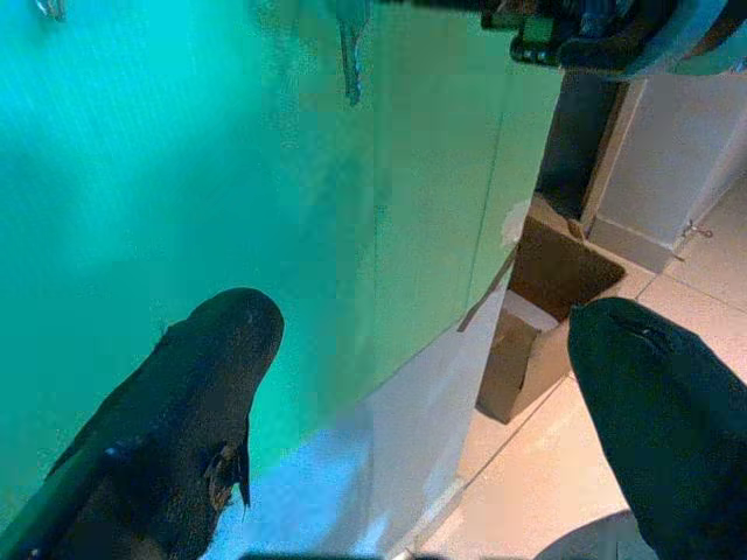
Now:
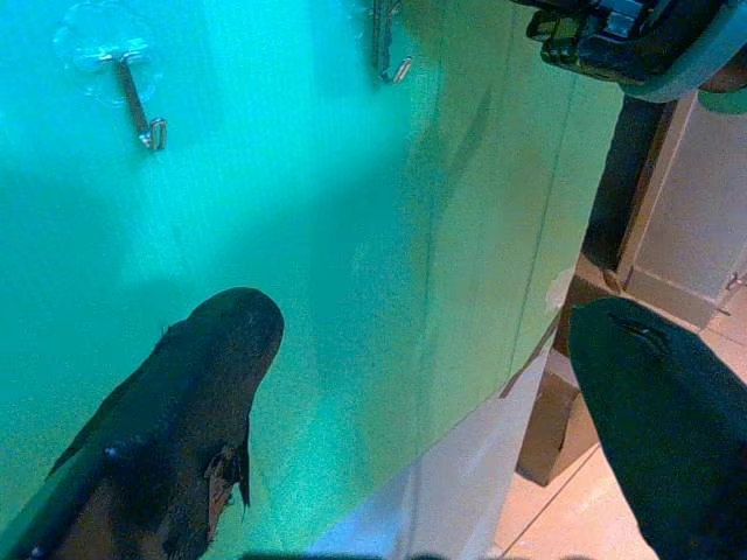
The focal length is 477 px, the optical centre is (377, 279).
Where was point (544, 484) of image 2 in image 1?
[505, 422]
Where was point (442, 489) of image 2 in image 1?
[402, 421]
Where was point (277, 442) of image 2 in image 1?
hidden
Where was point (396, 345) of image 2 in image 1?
[346, 272]
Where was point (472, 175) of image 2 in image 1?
[419, 95]
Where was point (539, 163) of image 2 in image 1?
[491, 88]
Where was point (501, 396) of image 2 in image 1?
[458, 329]
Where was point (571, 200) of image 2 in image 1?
[525, 131]
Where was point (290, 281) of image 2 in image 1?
[226, 195]
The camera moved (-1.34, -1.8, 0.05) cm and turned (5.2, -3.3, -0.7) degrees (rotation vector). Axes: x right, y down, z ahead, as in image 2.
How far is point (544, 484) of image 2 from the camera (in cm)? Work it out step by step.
In image 1: (505, 422)
Lens distortion: small
With the camera's turn undone = (505, 422) rotated by (-5.2, 3.3, 0.7) degrees = (538, 476)
Parallax in y = 476 − 484 = -8 px, too small to triangulate
Estimated depth ≈ 90.1 cm
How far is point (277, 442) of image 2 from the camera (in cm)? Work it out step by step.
In image 1: hidden, so can't triangulate
Estimated depth ≈ 24.2 cm
